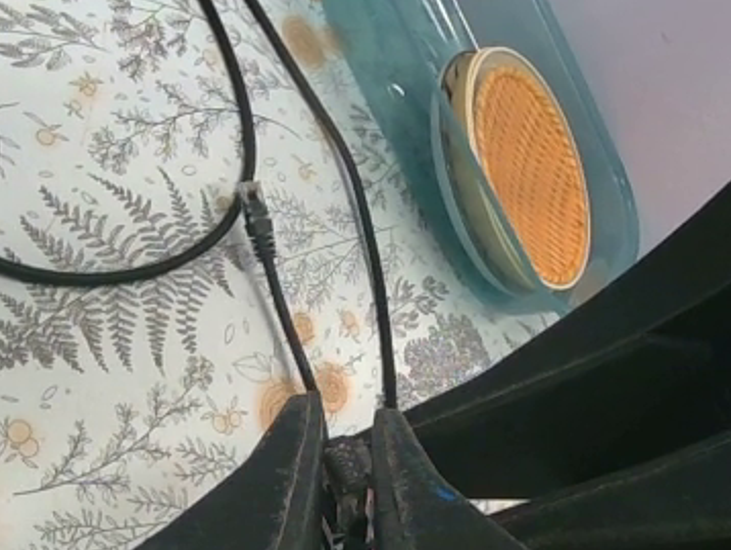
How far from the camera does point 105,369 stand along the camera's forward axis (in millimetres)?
360

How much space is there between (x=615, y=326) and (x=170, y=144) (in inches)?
12.63

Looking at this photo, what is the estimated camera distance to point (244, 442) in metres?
0.41

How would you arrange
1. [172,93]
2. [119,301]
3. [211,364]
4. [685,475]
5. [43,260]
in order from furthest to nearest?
1. [172,93]
2. [211,364]
3. [119,301]
4. [43,260]
5. [685,475]

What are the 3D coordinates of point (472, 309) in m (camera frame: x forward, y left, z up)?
(0.619, -0.083, -0.027)

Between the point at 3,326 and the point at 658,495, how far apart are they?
10.93 inches

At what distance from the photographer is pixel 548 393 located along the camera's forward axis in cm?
16.4

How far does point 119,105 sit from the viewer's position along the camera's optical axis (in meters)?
0.42

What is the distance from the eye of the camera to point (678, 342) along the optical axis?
0.17 meters

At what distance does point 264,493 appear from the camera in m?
0.10

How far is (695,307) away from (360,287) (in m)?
0.36

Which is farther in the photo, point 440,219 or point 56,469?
point 440,219

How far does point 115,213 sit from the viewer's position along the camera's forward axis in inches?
15.42

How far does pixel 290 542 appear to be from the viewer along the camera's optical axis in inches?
3.30

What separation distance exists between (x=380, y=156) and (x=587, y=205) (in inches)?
8.98

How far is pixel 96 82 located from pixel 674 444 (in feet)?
1.10

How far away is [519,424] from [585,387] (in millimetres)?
16

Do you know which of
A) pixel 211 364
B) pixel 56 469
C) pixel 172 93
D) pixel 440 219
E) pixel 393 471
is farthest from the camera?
pixel 440 219

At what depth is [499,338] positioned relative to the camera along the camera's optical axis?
0.64 m

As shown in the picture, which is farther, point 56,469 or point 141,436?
point 141,436

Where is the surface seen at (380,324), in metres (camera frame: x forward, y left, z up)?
(0.523, -0.010, -0.032)

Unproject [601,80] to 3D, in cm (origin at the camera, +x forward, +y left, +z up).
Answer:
(74.5, -21.5, 17.6)

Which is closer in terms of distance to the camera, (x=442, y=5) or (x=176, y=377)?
(x=176, y=377)
